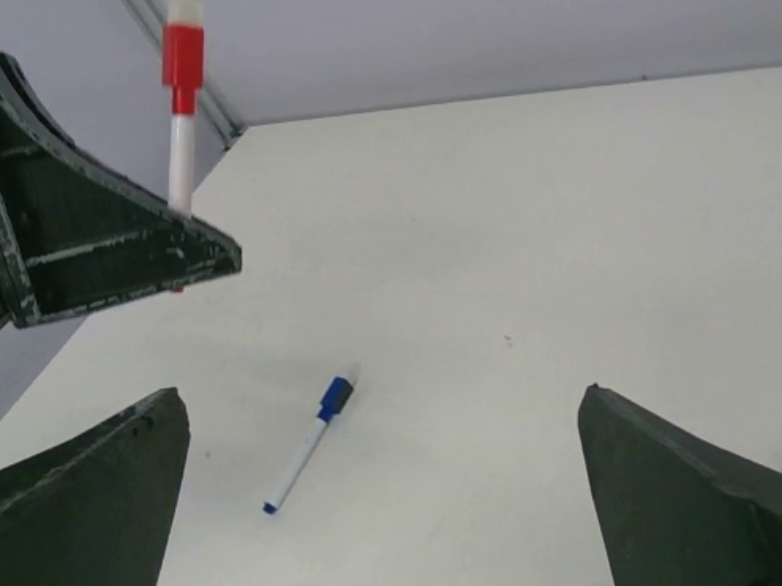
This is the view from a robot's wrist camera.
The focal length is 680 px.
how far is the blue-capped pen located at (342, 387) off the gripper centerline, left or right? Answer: Left by 3.3 centimetres.
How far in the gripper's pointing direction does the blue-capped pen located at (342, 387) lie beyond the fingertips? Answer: Roughly 18.6 centimetres.
